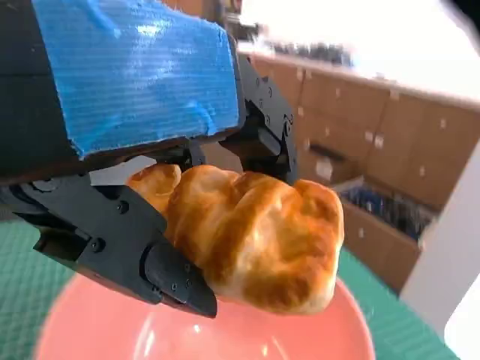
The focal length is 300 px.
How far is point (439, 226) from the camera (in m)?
0.86
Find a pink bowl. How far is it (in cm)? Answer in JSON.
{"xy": [97, 331], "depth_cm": 19.7}
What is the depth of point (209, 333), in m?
0.26
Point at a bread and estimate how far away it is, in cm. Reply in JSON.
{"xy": [255, 241], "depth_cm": 11.1}
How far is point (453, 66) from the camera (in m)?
1.50
